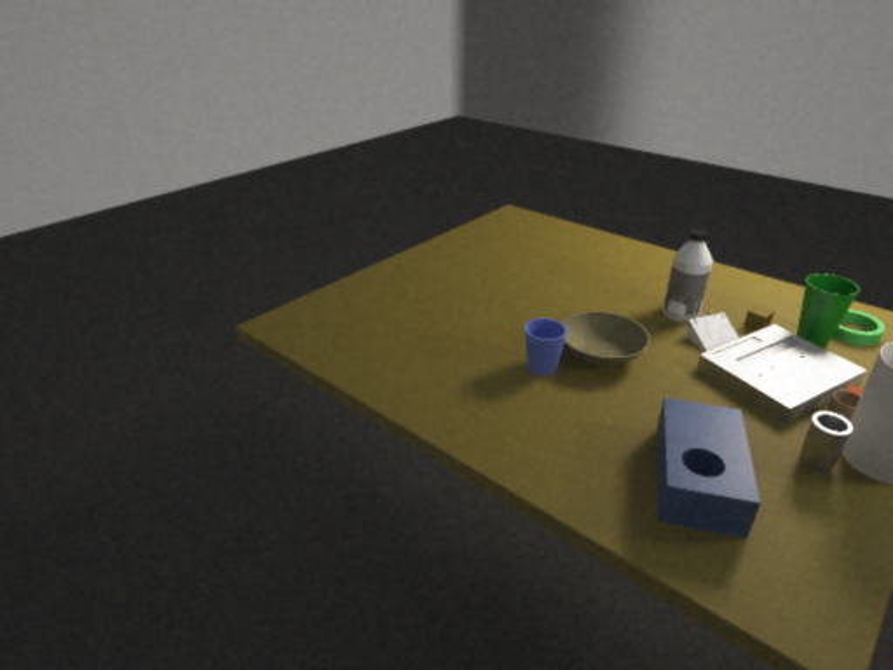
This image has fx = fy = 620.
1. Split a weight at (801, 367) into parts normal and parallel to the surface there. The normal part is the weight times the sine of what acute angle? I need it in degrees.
Approximately 90°
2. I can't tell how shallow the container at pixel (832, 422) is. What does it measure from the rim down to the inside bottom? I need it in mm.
Approximately 66 mm
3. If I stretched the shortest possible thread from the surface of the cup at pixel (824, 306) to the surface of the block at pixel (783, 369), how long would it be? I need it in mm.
Approximately 27 mm
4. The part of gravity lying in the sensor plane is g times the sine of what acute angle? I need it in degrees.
Approximately 58°
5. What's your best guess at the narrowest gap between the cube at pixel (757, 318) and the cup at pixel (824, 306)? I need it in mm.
Approximately 45 mm
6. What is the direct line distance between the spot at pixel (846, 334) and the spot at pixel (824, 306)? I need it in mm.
Approximately 113 mm
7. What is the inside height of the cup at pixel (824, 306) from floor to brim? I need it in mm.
Approximately 117 mm
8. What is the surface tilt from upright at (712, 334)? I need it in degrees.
Approximately 61°
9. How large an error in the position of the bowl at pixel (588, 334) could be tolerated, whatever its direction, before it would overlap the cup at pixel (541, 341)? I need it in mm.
Approximately 11 mm
